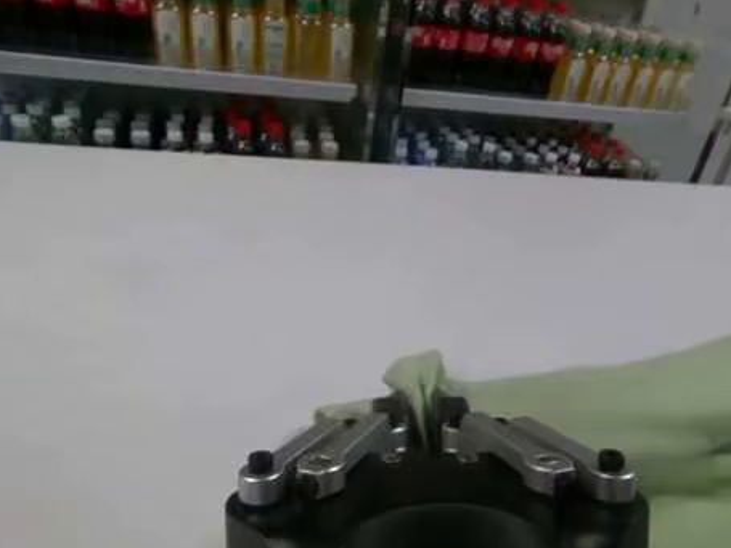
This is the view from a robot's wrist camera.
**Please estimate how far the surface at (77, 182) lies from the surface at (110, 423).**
about 28.2 centimetres

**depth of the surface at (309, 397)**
about 28.9 centimetres

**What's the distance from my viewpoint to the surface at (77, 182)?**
about 46.3 centimetres

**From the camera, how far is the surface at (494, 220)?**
about 51.1 centimetres

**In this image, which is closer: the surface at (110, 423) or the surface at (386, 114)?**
the surface at (110, 423)

